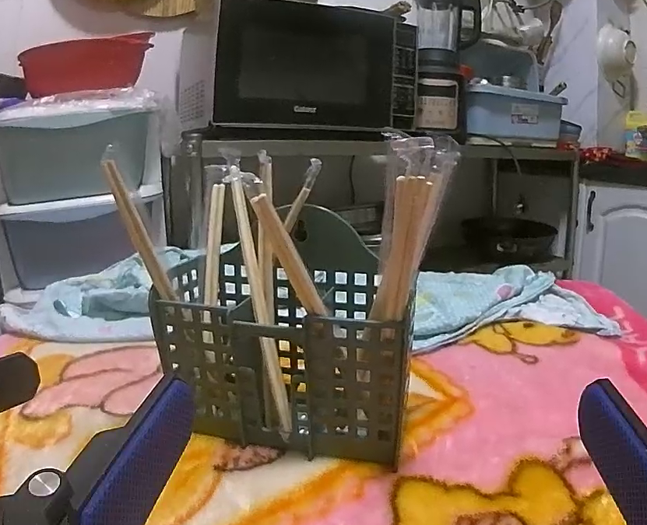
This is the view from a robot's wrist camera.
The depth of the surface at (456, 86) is 1.072 meters.
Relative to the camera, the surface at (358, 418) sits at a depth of 0.297 meters.
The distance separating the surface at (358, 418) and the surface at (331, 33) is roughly 0.818 meters.
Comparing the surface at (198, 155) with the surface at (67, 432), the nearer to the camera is the surface at (67, 432).
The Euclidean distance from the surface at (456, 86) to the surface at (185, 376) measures 0.993 meters.
